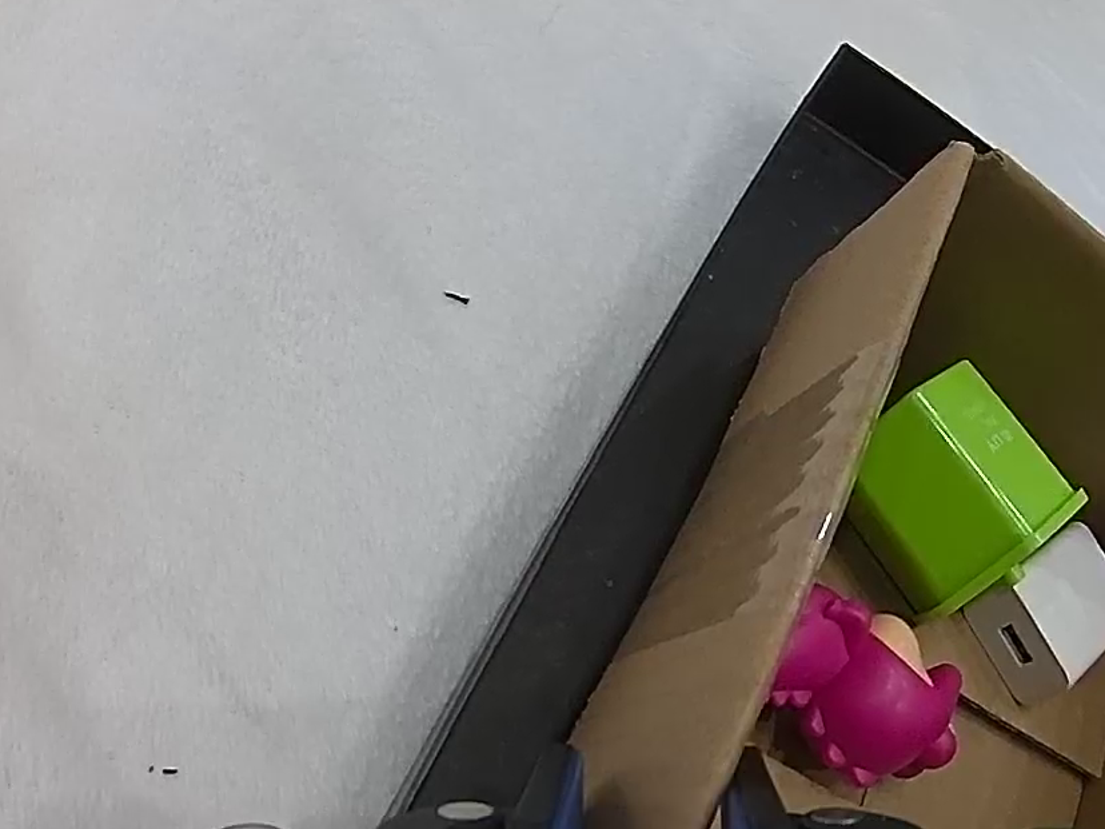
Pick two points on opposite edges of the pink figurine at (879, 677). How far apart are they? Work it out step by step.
Actual size ~ 3.7 cm
Edges: (840, 770), (903, 623)
Size in pixels = sqrt((903 - 840)**2 + (770 - 623)**2) = 160 px
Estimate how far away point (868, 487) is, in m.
0.227
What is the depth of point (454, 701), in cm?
19.0
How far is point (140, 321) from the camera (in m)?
0.196
